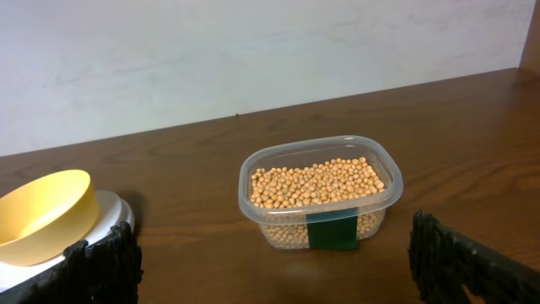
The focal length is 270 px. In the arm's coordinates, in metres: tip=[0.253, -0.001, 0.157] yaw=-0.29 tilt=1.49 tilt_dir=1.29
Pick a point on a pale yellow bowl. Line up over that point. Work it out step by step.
Pale yellow bowl: at (40, 215)
Going straight down, the gripper lands: below the picture
Gap right in the picture: about -0.303 m
Gap up in the picture: about 0.185 m
Picture right, in the arm's axes = (cos(yaw), sin(yaw)) = (cos(-0.29), sin(-0.29)) = (0.958, -0.286)
Picture up, in the arm's axes = (-sin(yaw), cos(yaw)) = (0.286, 0.958)
Move = gap right * picture right + gap up * picture up = -0.303 * (0.958, -0.286) + 0.185 * (0.286, 0.958) = (-0.237, 0.264) m
Goal = tip + move = (0.253, -0.001) + (-0.237, 0.264) = (0.016, 0.263) m
Length of the move = sqrt((-0.237)^2 + 0.264^2) = 0.355 m
Lined up before moving (within 0.02 m)? 0.355 >= 0.02, so no
